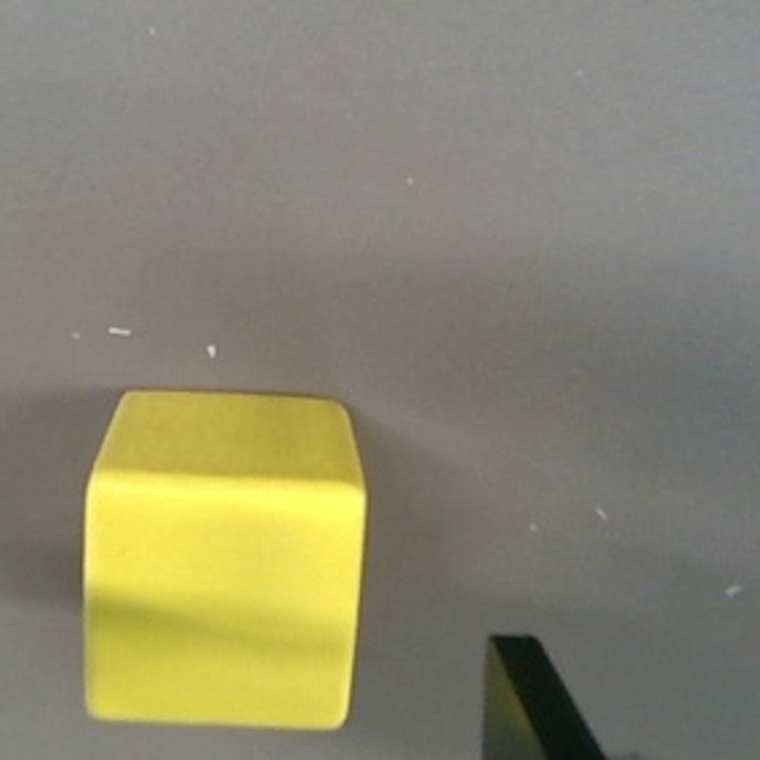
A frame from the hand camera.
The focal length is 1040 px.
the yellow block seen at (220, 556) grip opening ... 5.0 centimetres.
